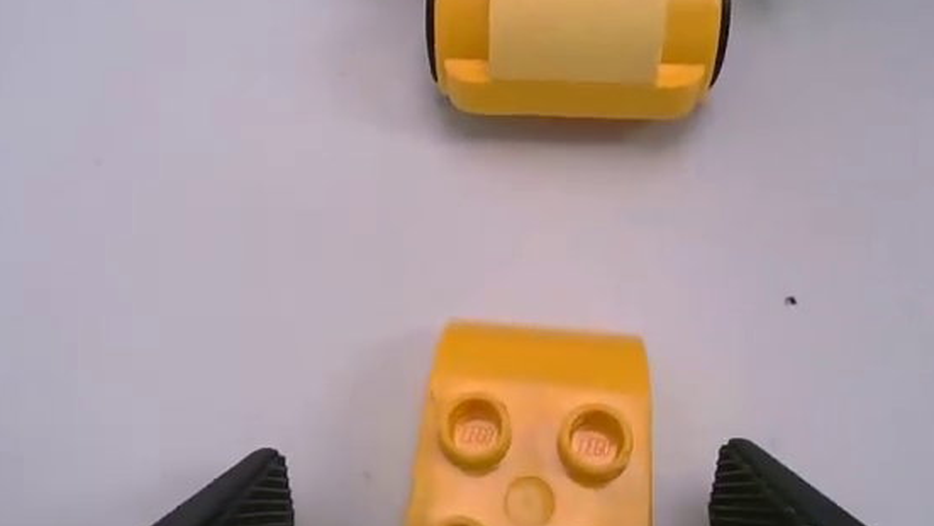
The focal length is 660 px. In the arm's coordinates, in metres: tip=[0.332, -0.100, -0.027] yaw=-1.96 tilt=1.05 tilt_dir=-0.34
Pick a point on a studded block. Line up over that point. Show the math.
Studded block: at (531, 508)
Spot straight below the gripper: (502, 480)
Offset right in the image: about 0.005 m
Offset up in the image: about -0.006 m
Image right, in the arm's axes = (cos(yaw), sin(yaw)) = (cos(-1.96), sin(-1.96)) = (-0.379, -0.925)
Image up, in the arm's axes = (-sin(yaw), cos(yaw)) = (0.925, -0.379)
Move = offset right * image right + offset up * image up = 0.005 * (-0.379, -0.925) + (-0.006) * (0.925, -0.379) = (-0.007, -0.002) m
Target = tip + move = (0.332, -0.100) + (-0.007, -0.002) = (0.325, -0.102) m
Distance to move = sqrt((-0.007)^2 + (-0.002)^2) = 0.007 m
Already lined up (within 0.02 m)? 0.007 < 0.02, so yes
